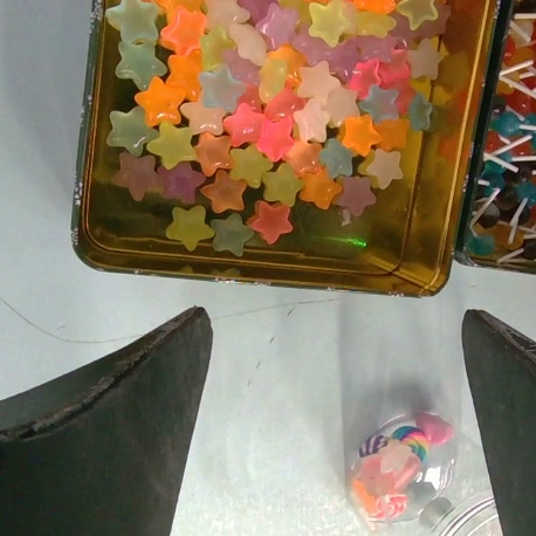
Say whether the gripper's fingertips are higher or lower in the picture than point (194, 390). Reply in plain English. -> The gripper's fingertips are higher in the picture.
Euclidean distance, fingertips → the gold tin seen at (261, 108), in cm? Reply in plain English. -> The gold tin seen at (261, 108) is 14.0 centimeters away.
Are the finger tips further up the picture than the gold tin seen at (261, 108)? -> No.
